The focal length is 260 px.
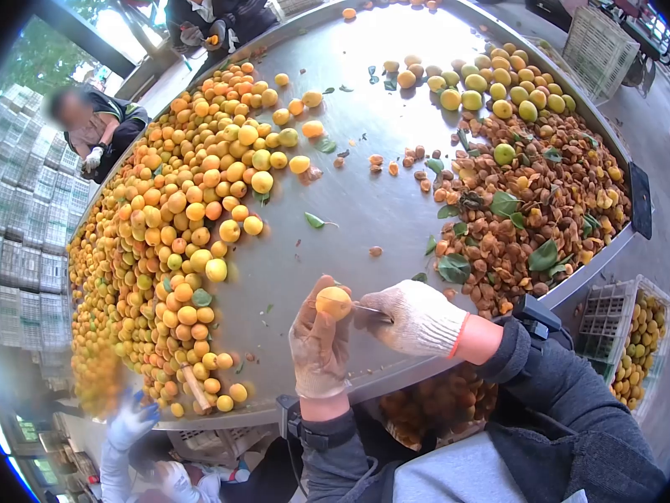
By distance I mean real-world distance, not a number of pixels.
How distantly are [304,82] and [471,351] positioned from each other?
686 millimetres

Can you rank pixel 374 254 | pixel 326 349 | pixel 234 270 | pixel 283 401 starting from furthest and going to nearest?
pixel 234 270
pixel 374 254
pixel 283 401
pixel 326 349

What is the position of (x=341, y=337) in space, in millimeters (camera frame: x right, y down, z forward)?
(8, 109, 315)

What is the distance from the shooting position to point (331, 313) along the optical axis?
0.863ft

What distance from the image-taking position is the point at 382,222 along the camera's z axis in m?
0.44

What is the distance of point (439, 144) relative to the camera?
1.446 ft

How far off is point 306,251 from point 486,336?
337 mm

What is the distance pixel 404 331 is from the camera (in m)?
0.25

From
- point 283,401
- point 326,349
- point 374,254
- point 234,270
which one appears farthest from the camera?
point 234,270

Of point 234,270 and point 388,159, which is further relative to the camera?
point 234,270

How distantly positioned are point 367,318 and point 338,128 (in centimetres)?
40.9

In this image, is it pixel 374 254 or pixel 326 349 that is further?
pixel 374 254

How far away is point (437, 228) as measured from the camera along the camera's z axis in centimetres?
40.6

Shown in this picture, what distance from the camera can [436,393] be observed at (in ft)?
1.64

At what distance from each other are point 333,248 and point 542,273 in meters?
0.36

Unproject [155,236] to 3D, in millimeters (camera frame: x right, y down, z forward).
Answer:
(-427, -36, 504)

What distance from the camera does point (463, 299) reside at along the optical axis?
37.0 centimetres

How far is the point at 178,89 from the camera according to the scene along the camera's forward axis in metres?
1.95

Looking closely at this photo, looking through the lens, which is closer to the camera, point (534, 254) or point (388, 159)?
point (534, 254)

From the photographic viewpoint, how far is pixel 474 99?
1.332 ft

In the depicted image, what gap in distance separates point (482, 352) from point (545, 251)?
228mm

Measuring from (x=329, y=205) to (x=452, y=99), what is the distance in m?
0.33

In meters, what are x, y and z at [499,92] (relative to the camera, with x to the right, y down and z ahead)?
(0.350, -0.345, 0.391)
